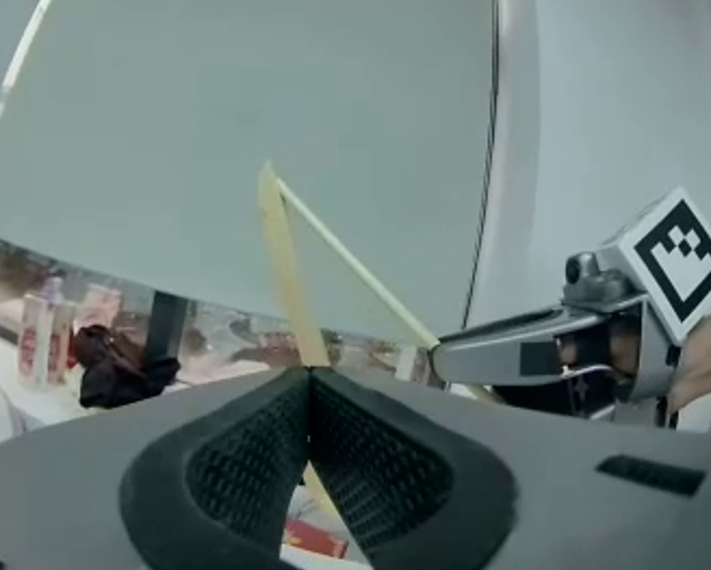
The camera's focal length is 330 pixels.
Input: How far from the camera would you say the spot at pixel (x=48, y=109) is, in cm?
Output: The camera is 69.7 cm from the spot at pixel (x=48, y=109).
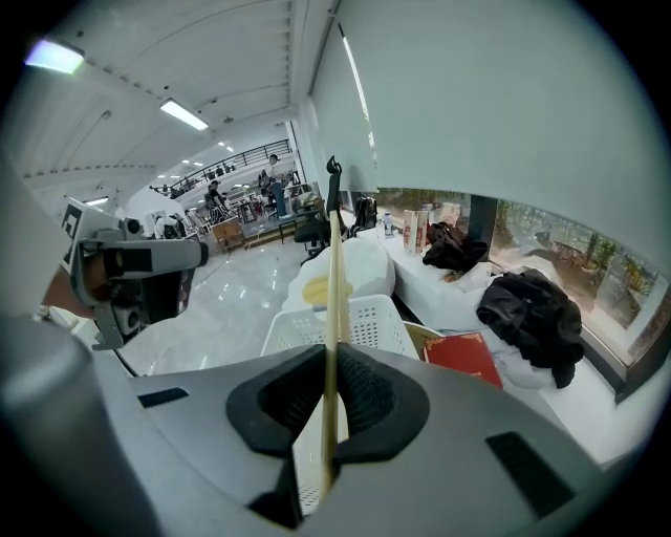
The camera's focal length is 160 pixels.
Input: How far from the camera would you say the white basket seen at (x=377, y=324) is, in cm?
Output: The camera is 34.5 cm from the white basket seen at (x=377, y=324).
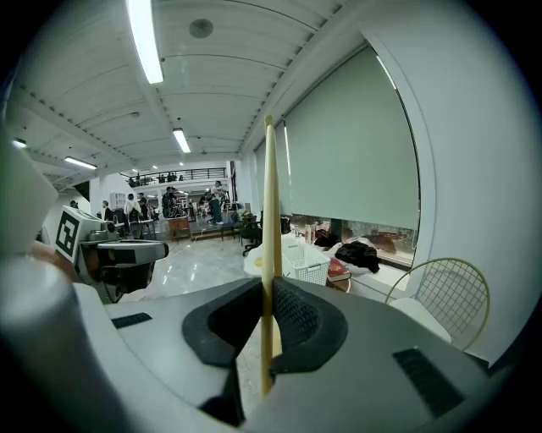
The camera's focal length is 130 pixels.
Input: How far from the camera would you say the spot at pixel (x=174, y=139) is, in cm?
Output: The camera is 255.2 cm from the spot at pixel (x=174, y=139).
